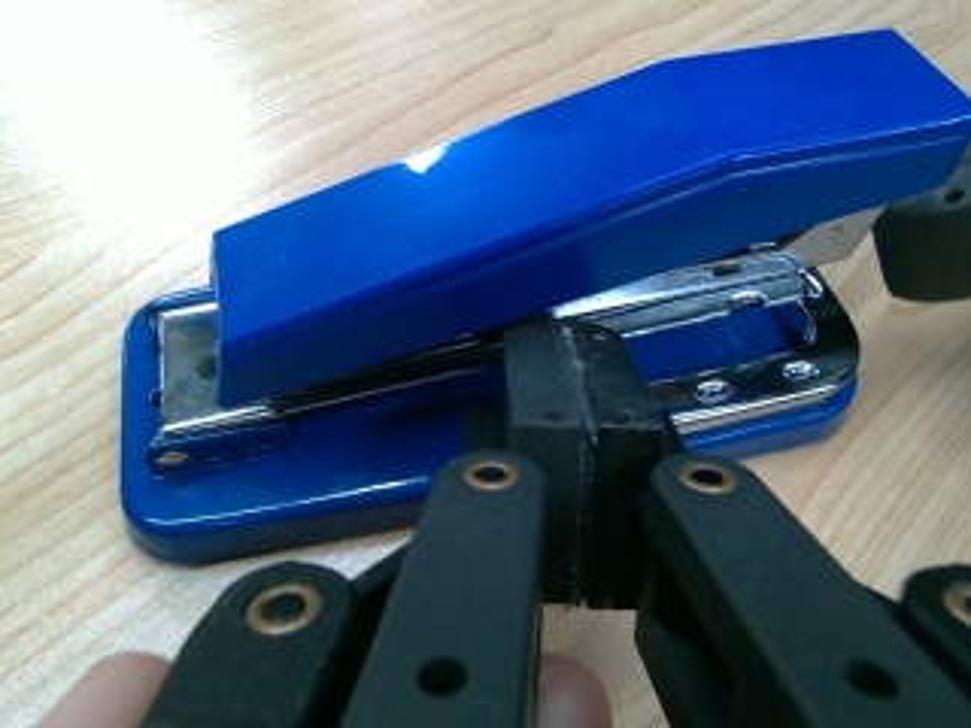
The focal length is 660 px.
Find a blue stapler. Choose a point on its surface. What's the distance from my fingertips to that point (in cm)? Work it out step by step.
Where the fingertips would meet: at (547, 408), depth ≈ 11.4 cm
Blue stapler: at (644, 207), depth ≈ 8.4 cm
Ahead = object depth − fingertip depth = 8.4 − 11.4 = -3.0 cm
Right of the fingertips ≈ 1.0 cm
Down from the fingertips ≈ -2.8 cm
Total distance = √(ahead² + right² + down²) = √((-3.0)² + 1.0² + (-2.8)²) = 4.2 cm
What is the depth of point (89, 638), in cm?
9.7
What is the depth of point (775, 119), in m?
0.087
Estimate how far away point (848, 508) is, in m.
0.121
